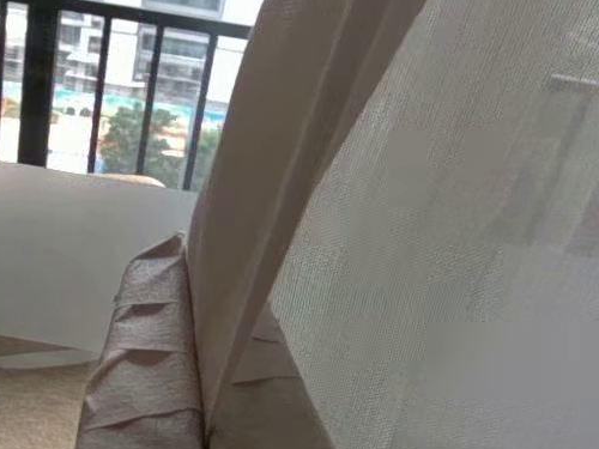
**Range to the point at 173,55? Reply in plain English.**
Along the camera's viewing axis, the point at 173,55 is 1853 millimeters out.

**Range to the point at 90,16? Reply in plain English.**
Along the camera's viewing axis, the point at 90,16 is 1810 millimeters out.

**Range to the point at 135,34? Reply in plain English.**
Along the camera's viewing axis, the point at 135,34 is 1829 millimeters out.

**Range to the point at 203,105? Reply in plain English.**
Along the camera's viewing axis, the point at 203,105 is 1894 millimeters out.

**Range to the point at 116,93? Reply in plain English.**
Along the camera's viewing axis, the point at 116,93 is 1861 millimeters out.

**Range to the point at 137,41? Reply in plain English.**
Along the camera's viewing axis, the point at 137,41 is 1834 millimeters out.

